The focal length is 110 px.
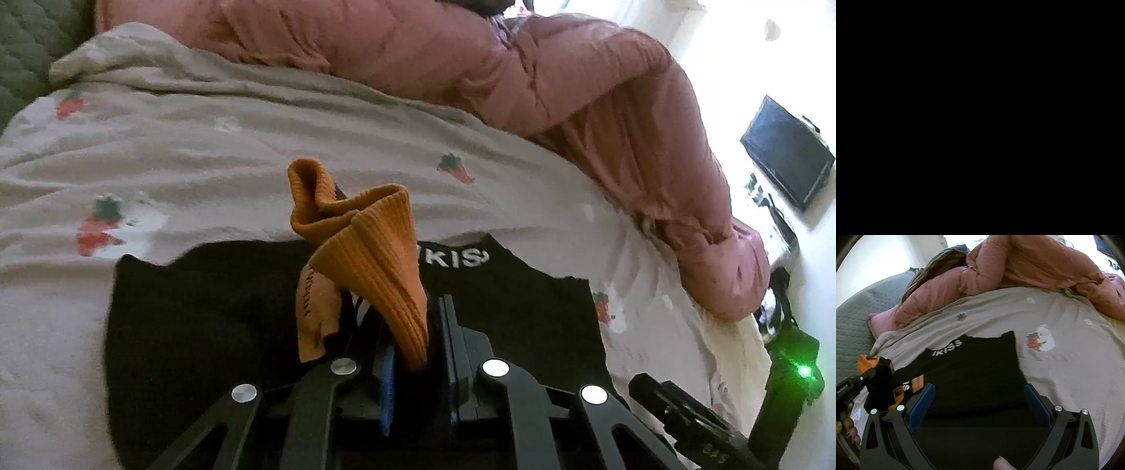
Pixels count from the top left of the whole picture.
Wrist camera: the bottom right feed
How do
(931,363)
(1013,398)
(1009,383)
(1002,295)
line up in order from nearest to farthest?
(1013,398) < (1009,383) < (931,363) < (1002,295)

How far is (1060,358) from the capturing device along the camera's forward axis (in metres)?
0.194

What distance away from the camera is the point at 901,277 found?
90.9 cm

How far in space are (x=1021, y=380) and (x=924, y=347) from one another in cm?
32.9

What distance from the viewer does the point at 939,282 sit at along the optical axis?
438 millimetres

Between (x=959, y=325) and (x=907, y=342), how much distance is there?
29.4 centimetres

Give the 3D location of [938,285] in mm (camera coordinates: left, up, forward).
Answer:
(200, 333, 439)

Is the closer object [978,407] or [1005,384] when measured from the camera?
[978,407]

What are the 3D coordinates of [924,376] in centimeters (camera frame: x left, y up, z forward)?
(14.1, -5.8, 25.8)

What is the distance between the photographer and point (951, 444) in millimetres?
119

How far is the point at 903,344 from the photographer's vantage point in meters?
0.450

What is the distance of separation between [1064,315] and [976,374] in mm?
333

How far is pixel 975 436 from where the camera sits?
0.427 feet

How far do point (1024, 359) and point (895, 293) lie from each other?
134.3 cm

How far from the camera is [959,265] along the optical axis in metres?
0.476

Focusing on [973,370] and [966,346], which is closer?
[973,370]

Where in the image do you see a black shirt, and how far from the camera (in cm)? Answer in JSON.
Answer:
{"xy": [973, 372], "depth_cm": 22.6}

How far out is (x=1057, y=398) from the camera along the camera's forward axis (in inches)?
5.44
